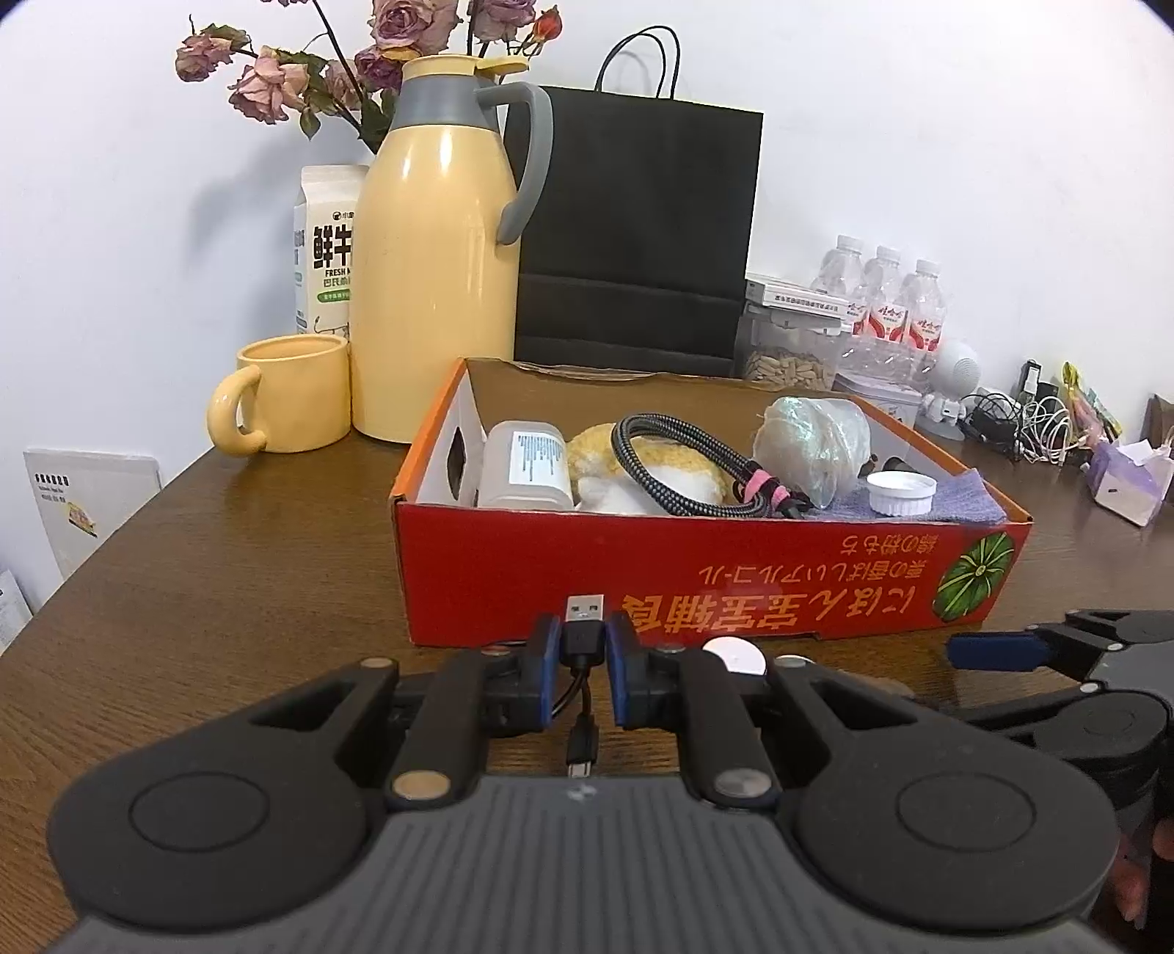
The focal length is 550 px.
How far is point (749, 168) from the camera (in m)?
0.45
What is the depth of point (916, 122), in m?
0.51
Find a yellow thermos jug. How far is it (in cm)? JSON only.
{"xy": [434, 257], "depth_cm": 35.5}
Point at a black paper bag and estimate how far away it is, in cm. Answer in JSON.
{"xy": [638, 235], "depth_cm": 49.0}
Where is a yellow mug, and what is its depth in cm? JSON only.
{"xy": [290, 404], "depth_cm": 36.6}
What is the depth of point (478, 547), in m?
0.20
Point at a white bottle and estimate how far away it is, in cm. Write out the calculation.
Location: (525, 473)
Endpoints: (481, 465), (567, 466)
Size in pixels = √((567 − 481)² + (466 − 465)²) = 86 px
Real size ≈ 3.9 cm
Depth = focal length × real size / size in pixels = 550 × 3.9 / 86 = 24.9 cm
